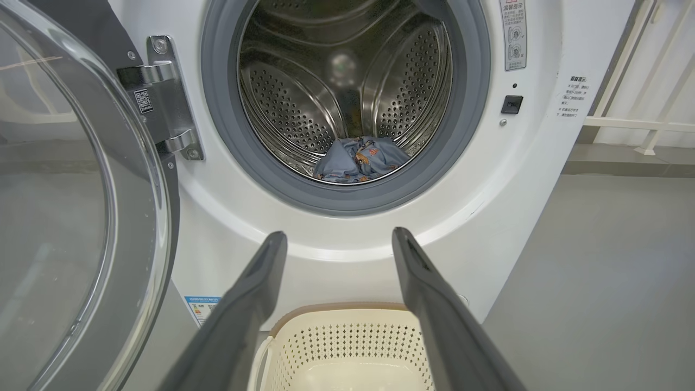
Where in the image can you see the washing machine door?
(55, 190)

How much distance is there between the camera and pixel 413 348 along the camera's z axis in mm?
469

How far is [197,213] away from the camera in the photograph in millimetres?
354

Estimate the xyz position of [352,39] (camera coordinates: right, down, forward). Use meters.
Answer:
(0.013, -0.303, 0.529)

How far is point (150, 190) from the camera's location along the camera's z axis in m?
0.178

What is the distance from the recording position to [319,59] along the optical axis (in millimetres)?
559

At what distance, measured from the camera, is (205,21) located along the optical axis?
24.6cm

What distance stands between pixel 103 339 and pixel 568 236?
40.77 inches

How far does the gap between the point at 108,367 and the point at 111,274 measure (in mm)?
72

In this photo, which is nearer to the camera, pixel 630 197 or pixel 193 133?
pixel 193 133

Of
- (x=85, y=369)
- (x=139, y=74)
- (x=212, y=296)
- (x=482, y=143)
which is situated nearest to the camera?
(x=85, y=369)

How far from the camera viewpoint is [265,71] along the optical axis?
55.7 centimetres

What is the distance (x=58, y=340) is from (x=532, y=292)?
0.790 meters

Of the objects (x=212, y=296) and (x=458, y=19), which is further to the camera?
(x=212, y=296)

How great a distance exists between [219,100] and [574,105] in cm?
39.9

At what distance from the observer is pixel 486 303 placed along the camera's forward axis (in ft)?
1.620

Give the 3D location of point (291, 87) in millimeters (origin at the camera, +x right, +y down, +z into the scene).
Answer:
(-119, -226, 579)

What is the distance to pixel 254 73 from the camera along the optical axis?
55.5cm
